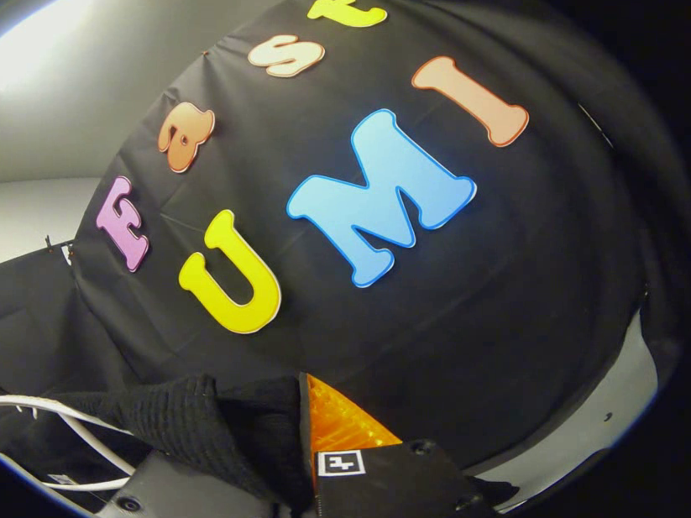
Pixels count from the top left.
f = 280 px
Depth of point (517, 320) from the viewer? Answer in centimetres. 50.8 centimetres.
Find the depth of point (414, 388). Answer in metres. 0.556 metres.
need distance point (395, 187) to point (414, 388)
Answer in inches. 20.1 inches.
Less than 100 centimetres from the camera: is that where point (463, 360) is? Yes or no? Yes.
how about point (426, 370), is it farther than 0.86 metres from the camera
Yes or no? No.
